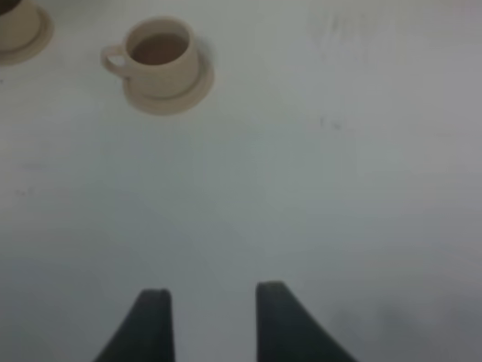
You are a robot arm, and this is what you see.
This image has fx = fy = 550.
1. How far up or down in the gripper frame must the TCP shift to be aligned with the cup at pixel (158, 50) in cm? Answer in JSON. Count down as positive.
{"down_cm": -0.4}
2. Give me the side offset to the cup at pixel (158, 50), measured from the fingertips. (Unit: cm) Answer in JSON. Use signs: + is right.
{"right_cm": -2.3}
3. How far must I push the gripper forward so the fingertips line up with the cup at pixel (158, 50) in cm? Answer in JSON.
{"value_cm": 29.4}
